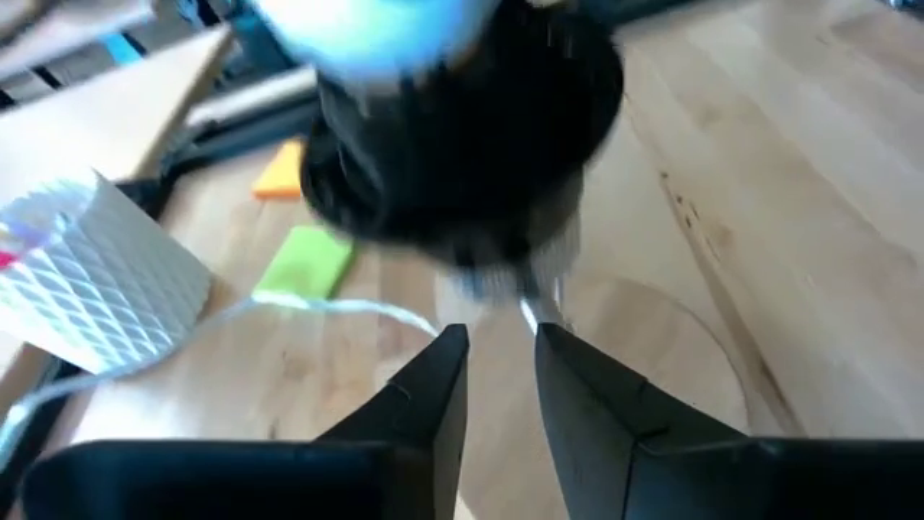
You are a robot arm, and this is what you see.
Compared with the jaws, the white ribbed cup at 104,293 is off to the left.
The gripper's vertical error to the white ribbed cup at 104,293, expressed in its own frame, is 7.6 centimetres down.
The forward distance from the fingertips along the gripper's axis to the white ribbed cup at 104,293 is 20.2 centimetres.
